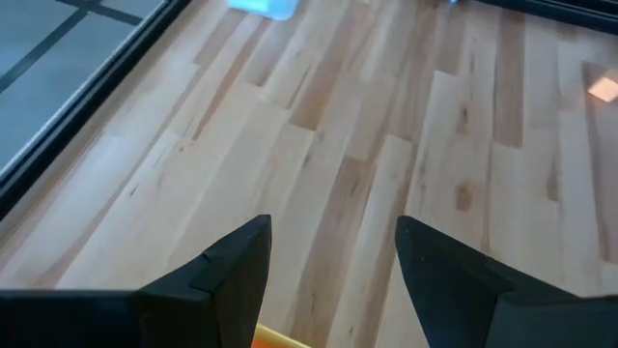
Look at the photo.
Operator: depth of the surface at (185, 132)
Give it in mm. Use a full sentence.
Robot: The surface at (185, 132) is at a depth of 391 mm.
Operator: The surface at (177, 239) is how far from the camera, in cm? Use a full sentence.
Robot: The depth of the surface at (177, 239) is 33.0 cm.
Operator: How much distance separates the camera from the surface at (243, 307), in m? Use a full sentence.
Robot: The distance between the lens and the surface at (243, 307) is 0.074 m.
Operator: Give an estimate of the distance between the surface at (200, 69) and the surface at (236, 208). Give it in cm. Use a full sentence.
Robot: The actual distance between the surface at (200, 69) and the surface at (236, 208) is close to 22.2 cm.
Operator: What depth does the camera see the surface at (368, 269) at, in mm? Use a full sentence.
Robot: The surface at (368, 269) lies at roughly 326 mm from the camera.
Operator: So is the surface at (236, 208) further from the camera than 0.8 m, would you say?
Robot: No.
